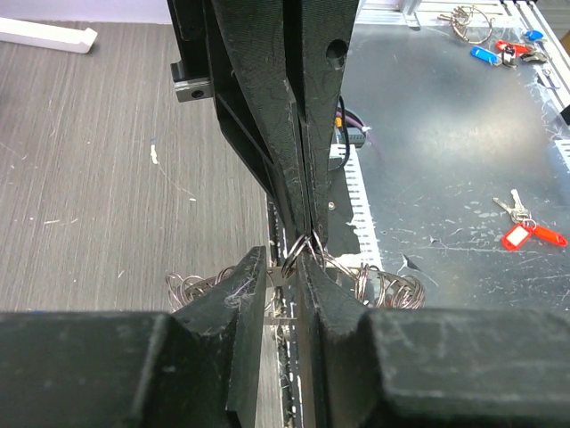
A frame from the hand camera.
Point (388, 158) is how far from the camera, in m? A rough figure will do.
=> 0.51
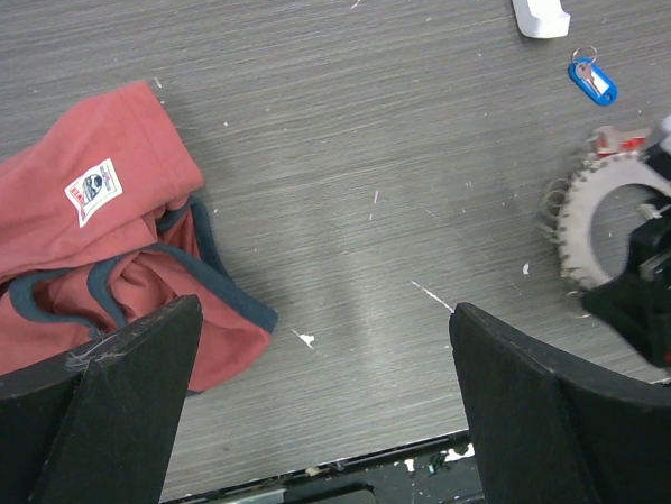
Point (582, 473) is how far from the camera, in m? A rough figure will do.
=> 0.07
